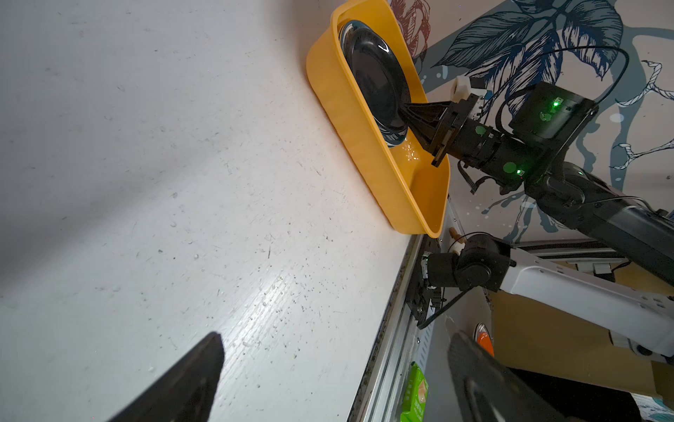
Q: How far left or right of the fingertips is the mustard-yellow plastic bin at (364, 146)? Reply in plain English.
A: Maybe 4.5 centimeters right.
Q: What is the depth gap between the gripper fingertips and the black plate at (376, 76), along the approach direction only? Reply in plain English.
A: Around 36.6 centimeters forward.
Q: Looking down from my wrist, is the black plate at (376, 76) off to my left?
A: No.
Q: If I'm looking through this camera, how far away is the mustard-yellow plastic bin at (364, 146)? Reply in plain English.
A: I'd say 33.5 centimeters.
